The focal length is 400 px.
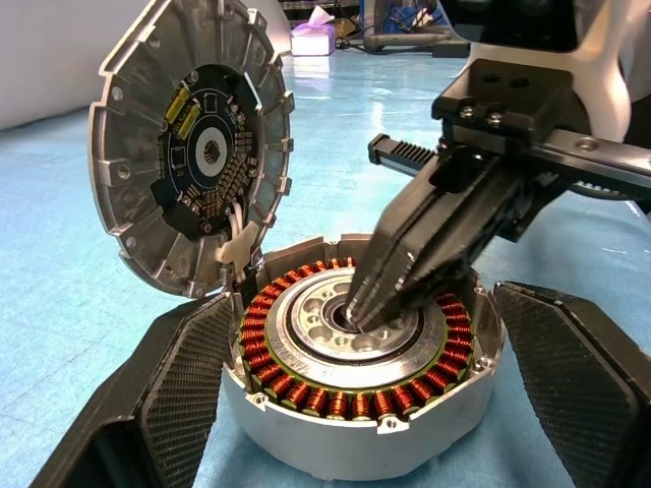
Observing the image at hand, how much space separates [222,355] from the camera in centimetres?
9.8

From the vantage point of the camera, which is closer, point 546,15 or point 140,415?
point 140,415

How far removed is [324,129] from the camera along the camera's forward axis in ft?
1.392

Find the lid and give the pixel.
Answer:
(193, 153)

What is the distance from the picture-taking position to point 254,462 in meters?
0.122

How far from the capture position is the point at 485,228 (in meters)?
0.120

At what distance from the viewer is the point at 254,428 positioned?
11.2 centimetres

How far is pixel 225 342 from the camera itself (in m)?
0.100

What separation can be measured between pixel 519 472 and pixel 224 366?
0.092 m

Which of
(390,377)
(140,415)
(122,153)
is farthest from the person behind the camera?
(390,377)

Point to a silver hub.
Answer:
[351, 330]

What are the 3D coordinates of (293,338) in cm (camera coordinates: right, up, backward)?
(-1.2, -2.7, -12.7)

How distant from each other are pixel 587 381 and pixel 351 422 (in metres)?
0.050

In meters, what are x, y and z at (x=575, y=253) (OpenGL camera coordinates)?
(0.133, -0.001, -0.217)

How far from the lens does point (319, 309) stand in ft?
0.446

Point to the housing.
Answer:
(361, 380)

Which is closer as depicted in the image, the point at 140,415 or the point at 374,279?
the point at 140,415

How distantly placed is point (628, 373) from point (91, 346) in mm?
179

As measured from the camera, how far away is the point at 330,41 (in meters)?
0.965

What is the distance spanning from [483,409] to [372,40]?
0.966m
